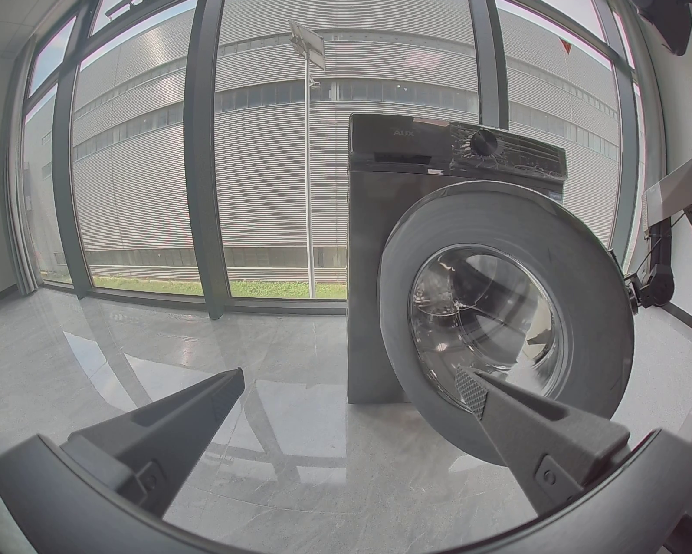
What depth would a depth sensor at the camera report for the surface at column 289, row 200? 1079 mm
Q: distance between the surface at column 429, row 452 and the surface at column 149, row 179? 1833 mm
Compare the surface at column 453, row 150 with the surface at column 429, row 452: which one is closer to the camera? the surface at column 453, row 150
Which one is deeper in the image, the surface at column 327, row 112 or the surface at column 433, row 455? the surface at column 327, row 112
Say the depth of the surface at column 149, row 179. 998 mm
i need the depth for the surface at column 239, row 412 655 mm
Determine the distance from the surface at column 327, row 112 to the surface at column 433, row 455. 1391 mm
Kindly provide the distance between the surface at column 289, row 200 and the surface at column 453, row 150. 862 mm
